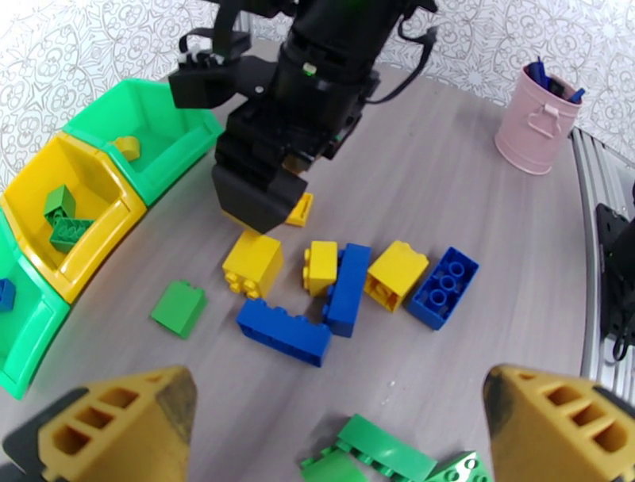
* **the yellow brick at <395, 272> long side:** 4.9 cm
